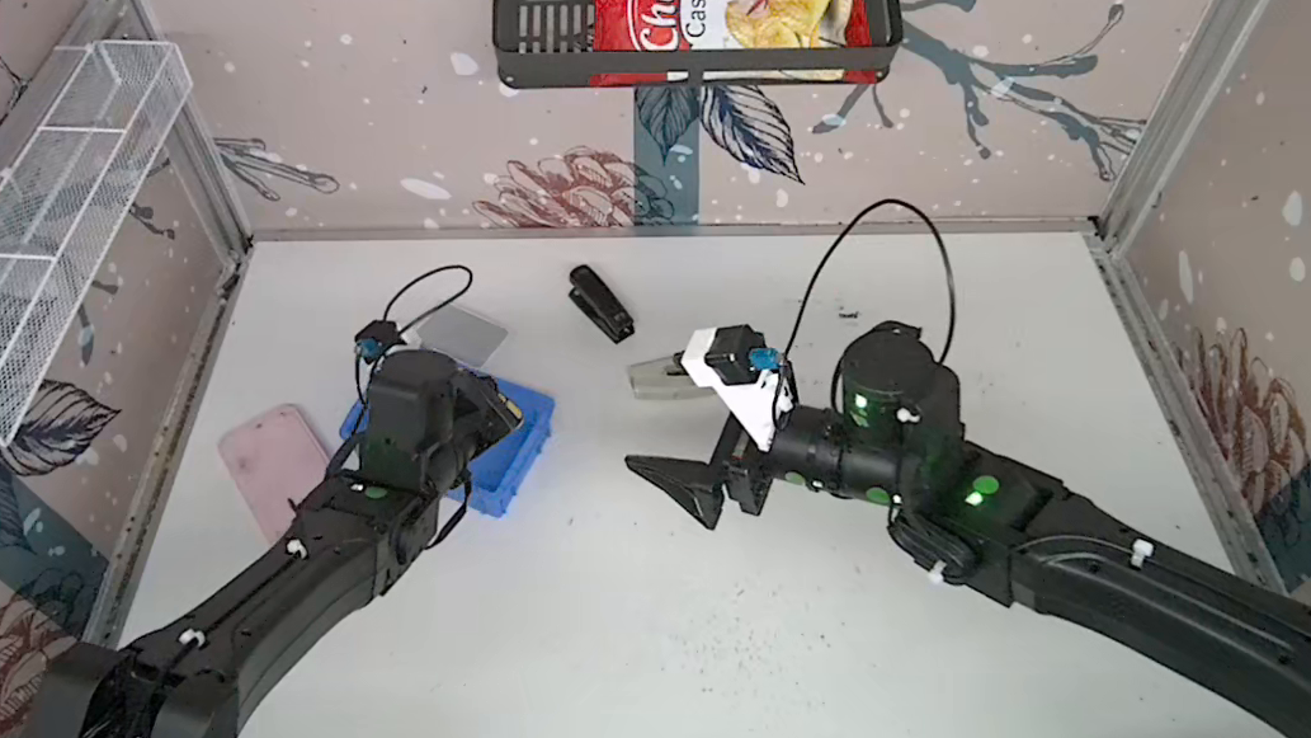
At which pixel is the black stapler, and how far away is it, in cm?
(612, 319), 110.3 cm
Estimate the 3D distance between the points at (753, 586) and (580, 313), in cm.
39.7
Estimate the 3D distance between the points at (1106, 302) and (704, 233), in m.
0.519
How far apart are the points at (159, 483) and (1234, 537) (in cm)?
118.3
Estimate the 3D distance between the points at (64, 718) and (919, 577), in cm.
74.2
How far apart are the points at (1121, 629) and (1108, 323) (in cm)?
72.9
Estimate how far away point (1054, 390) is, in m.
1.074
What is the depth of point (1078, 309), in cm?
116.9
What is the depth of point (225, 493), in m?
0.988
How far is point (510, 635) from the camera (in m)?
0.907
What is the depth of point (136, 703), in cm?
46.2
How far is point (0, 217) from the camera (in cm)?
77.4
